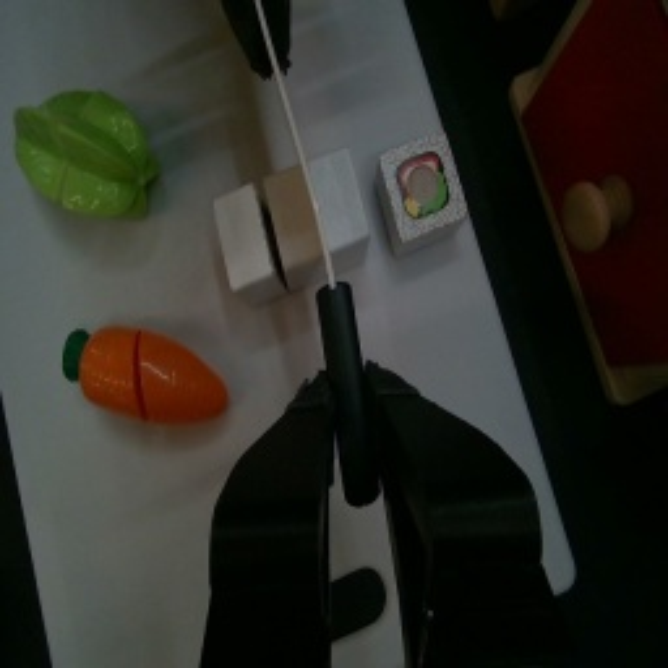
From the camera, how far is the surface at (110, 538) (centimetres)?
26.2
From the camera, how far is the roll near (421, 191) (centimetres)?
24.6
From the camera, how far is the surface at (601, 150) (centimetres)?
20.6
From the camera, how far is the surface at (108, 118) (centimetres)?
26.3
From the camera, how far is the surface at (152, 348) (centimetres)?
24.6
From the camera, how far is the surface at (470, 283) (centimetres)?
26.7
